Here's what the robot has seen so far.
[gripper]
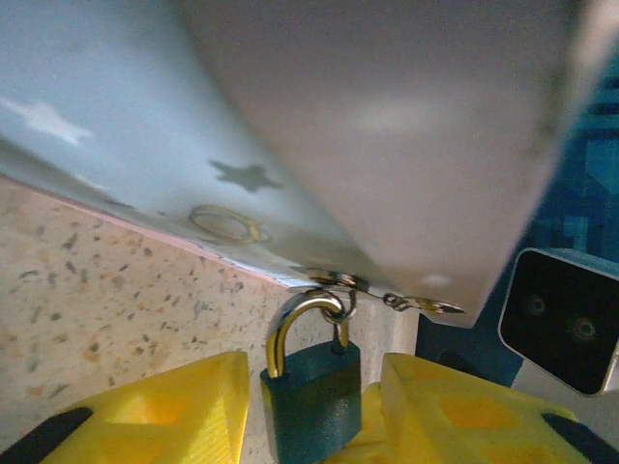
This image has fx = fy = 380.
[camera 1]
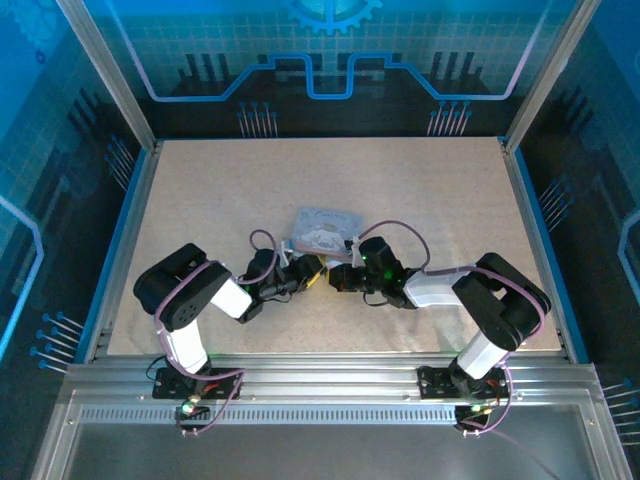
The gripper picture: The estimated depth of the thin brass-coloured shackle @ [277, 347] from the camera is 8.4 centimetres.
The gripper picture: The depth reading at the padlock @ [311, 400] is 8.7 centimetres.
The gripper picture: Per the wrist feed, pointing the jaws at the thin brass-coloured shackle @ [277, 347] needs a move up.
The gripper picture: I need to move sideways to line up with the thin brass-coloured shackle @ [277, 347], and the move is 0.8 centimetres left.
